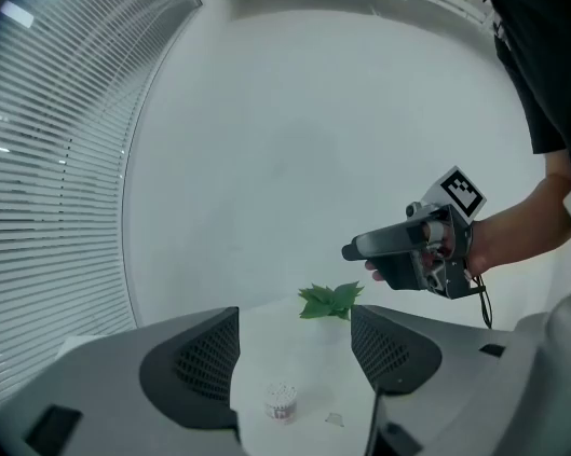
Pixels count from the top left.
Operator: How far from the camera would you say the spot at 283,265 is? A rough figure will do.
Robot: 71 cm.
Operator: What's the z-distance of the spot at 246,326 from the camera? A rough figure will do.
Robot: 47 cm.
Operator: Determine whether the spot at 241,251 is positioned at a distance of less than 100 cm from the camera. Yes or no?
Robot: Yes.
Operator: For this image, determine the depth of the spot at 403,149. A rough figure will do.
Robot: 59 cm.
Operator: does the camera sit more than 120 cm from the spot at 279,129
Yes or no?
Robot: No.
